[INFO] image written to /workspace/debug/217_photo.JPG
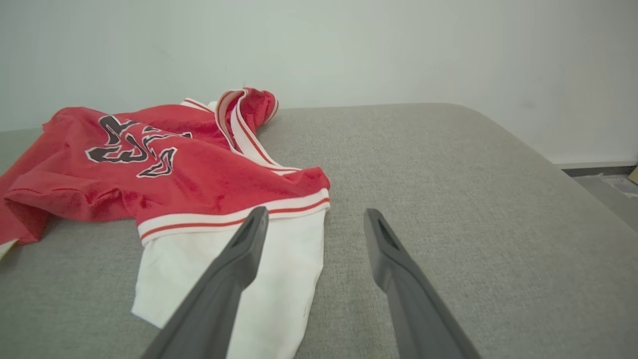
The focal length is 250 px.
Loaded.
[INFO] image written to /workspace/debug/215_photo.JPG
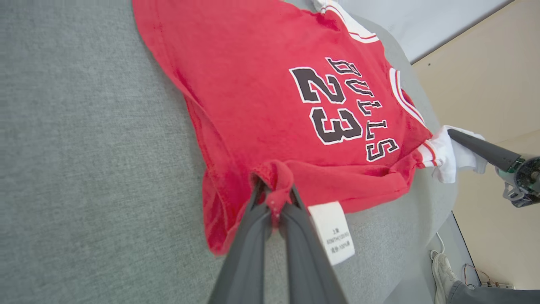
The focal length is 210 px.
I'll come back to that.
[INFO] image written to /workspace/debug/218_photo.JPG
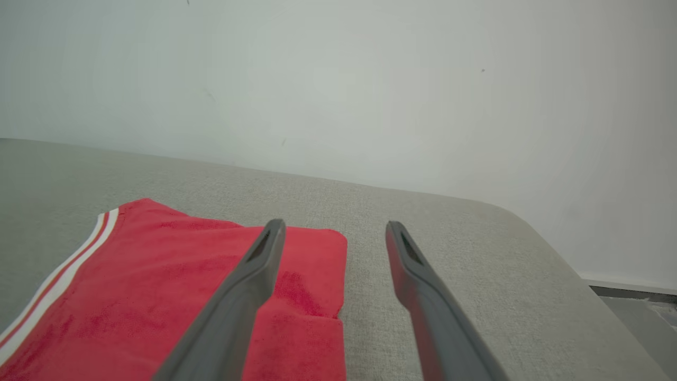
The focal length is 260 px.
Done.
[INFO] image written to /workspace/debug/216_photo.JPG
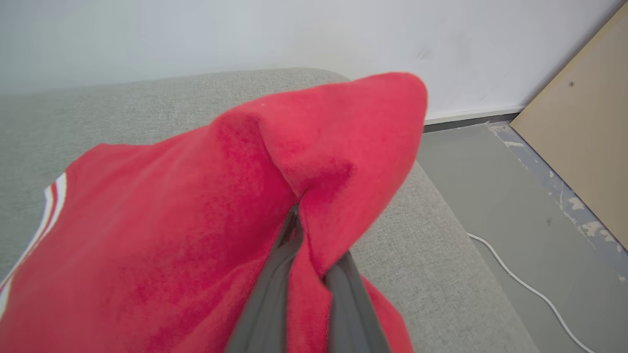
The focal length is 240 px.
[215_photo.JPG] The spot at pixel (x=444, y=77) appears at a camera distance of 130.4 cm.
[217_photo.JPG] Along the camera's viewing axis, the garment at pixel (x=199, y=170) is 22.6 cm out.
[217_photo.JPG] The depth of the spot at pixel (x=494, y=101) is 63.7 cm.
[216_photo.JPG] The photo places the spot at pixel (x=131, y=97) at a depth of 24.2 cm.
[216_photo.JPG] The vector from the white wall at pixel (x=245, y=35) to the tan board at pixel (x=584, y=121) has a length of 100.3 cm.
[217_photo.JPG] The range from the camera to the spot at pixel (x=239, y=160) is 22.0 cm.
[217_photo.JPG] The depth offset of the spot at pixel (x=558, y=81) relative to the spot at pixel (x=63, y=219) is 39.1 cm.
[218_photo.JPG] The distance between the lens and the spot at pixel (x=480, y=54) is 47.8 cm.
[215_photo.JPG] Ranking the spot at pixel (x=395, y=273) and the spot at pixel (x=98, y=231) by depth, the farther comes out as the spot at pixel (x=395, y=273).
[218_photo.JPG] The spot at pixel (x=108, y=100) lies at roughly 57.2 cm from the camera.
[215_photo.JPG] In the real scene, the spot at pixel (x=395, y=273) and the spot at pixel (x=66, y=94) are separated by 32.9 cm, point to point.
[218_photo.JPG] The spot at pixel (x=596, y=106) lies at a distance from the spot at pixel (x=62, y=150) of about 102.3 cm.
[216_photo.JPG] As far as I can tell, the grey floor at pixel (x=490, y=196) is 69.3 cm from the camera.
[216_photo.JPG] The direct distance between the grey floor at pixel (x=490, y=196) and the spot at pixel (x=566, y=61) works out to 51.9 cm.
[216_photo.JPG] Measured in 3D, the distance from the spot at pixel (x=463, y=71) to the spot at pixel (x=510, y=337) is 64.9 cm.
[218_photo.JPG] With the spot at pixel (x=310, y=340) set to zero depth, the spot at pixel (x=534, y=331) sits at 6.3 cm.
